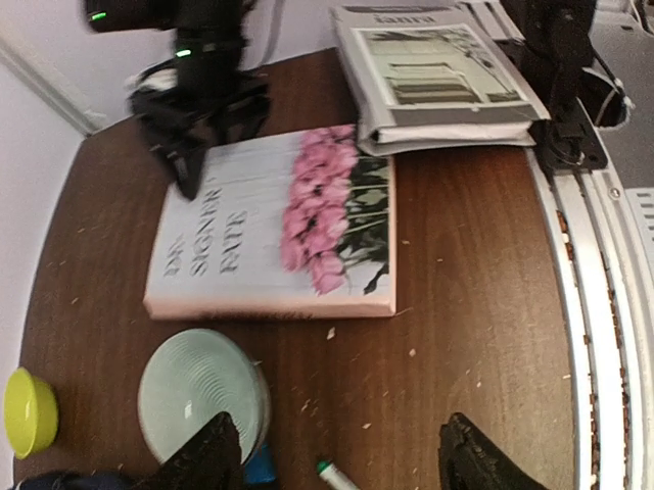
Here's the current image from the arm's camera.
Operator: how much to nudge the hand left or right for the book near (284,235)
Reply in plain English.
Robot: Roughly 4.0 centimeters to the left.
Operator: find the forward offset of the book near (284,235) from the fingertips along the gripper's axis
Reply in plain English.
Robot: 17.1 centimeters more.
